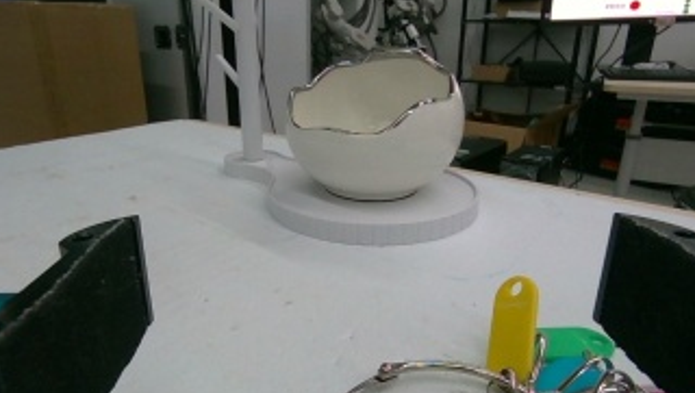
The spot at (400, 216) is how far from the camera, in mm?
About 324 millimeters
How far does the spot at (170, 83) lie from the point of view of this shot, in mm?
About 2594 millimeters
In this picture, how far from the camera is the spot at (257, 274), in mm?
About 273 millimeters
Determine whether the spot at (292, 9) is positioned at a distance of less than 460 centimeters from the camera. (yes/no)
Yes
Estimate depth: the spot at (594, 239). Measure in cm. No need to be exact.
About 32 centimeters
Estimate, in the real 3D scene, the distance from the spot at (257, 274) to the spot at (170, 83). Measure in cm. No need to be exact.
About 259 centimeters
